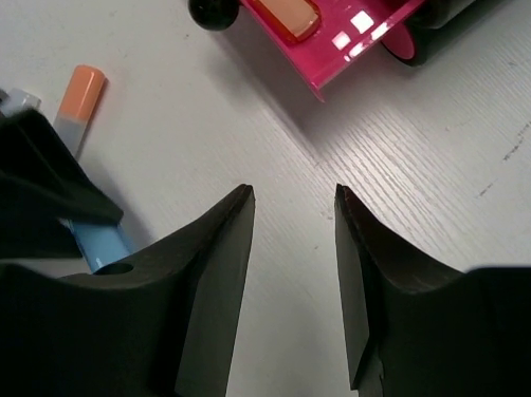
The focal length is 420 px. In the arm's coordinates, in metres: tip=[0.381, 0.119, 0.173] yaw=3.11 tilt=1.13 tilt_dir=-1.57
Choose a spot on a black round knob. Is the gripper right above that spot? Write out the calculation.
Black round knob: pixel (213, 3)
Going straight down, the gripper lands at: (315, 223)
Gap right in the picture ~ -0.058 m
Gap up in the picture ~ 0.124 m
Picture right, in the arm's axes = (cos(yaw), sin(yaw)) = (cos(3.11), sin(3.11)) = (-1.000, 0.032)
Picture up, in the arm's axes = (-sin(yaw), cos(yaw)) = (-0.032, -1.000)
Move = gap right * picture right + gap up * picture up = -0.058 * (-1.000, 0.032) + 0.124 * (-0.032, -1.000) = (0.054, -0.126) m
Goal = tip + move = (0.381, 0.119) + (0.054, -0.126) = (0.435, -0.007) m
Length of the move = sqrt(0.054**2 + (-0.126)**2) = 0.137 m
Lined up (within 0.02 m)? 0.137 >= 0.02, so no
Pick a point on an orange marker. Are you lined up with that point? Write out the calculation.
Orange marker: pixel (86, 84)
Going straight down, the gripper lands at: (315, 223)
Gap right in the picture ~ -0.178 m
Gap up in the picture ~ 0.104 m
Picture right, in the arm's axes = (cos(yaw), sin(yaw)) = (cos(3.11), sin(3.11)) = (-1.000, 0.032)
Picture up, in the arm's axes = (-sin(yaw), cos(yaw)) = (-0.032, -1.000)
Move = gap right * picture right + gap up * picture up = -0.178 * (-1.000, 0.032) + 0.104 * (-0.032, -1.000) = (0.175, -0.110) m
Goal = tip + move = (0.381, 0.119) + (0.175, -0.110) = (0.556, 0.009) m
Length of the move = sqrt(0.175**2 + (-0.110)**2) = 0.207 m
Lined up (within 0.02 m)? 0.207 >= 0.02, so no
